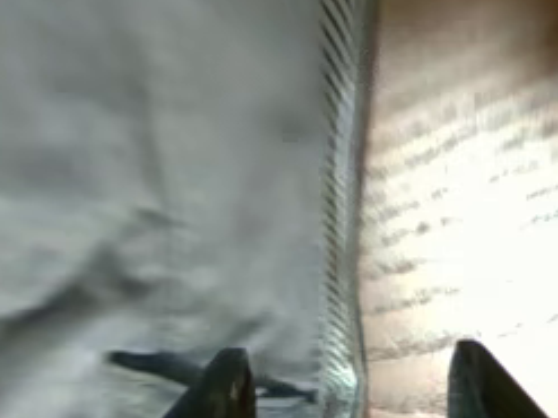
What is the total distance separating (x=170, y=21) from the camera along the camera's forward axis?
14.4cm

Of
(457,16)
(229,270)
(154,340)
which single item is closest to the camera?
(457,16)

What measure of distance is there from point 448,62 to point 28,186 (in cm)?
10.7

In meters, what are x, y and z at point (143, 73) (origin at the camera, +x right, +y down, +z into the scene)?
(-0.028, -0.028, 0.152)

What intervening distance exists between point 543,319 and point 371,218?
40mm

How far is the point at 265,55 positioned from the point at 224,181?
3.1 centimetres

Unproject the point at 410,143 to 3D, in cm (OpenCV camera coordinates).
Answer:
(2.5, -1.3, 13.8)

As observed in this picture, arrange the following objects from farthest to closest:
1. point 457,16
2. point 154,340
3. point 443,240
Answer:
point 154,340 > point 443,240 > point 457,16

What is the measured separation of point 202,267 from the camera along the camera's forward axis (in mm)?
173

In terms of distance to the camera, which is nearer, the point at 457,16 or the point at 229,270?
the point at 457,16

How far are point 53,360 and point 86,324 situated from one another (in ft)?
0.07

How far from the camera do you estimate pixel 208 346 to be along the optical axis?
7.29 inches

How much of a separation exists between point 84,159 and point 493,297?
95mm

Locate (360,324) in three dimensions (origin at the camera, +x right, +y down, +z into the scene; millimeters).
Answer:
(18, 25, 163)

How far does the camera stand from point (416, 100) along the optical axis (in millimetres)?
133

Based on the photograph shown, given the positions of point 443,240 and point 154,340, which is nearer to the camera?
point 443,240

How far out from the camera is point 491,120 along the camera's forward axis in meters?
0.13

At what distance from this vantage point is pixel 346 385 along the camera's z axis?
174 mm

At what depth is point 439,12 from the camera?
0.406ft

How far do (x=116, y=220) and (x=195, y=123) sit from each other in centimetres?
3.6

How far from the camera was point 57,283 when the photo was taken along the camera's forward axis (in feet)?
0.64

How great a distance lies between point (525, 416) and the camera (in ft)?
0.25
